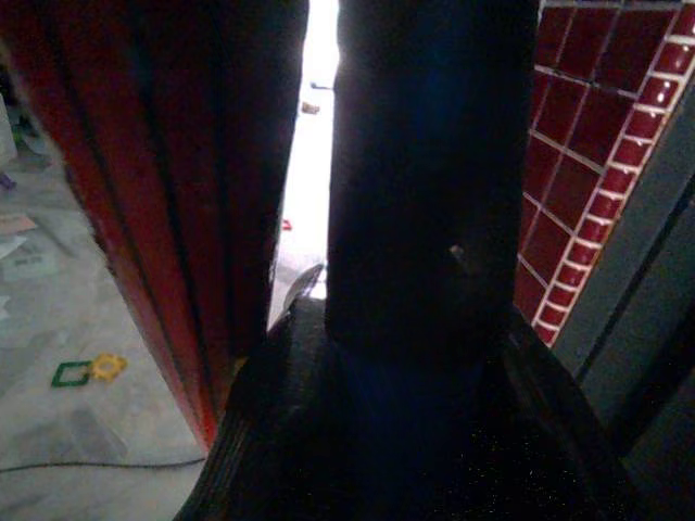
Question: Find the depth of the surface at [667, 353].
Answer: 37.1 cm.

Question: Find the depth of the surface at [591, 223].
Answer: 34.6 cm.

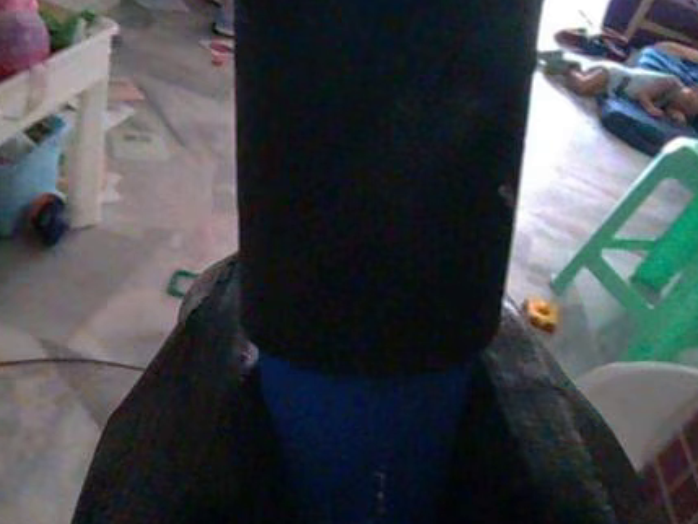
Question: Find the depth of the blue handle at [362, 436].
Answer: 6.2 cm.

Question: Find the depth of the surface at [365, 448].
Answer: 6.2 cm.

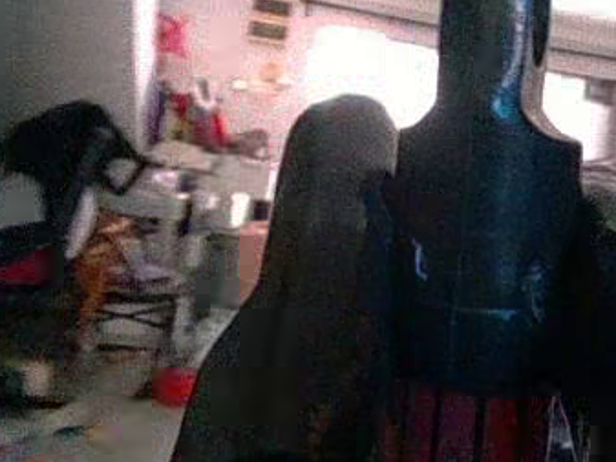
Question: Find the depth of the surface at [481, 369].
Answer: 7.9 cm.

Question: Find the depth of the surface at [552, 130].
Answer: 7.5 cm.

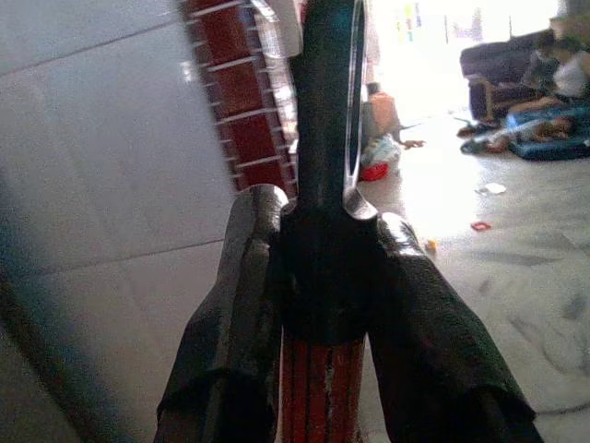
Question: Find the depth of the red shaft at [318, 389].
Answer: 8.9 cm.

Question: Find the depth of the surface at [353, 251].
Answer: 7.5 cm.

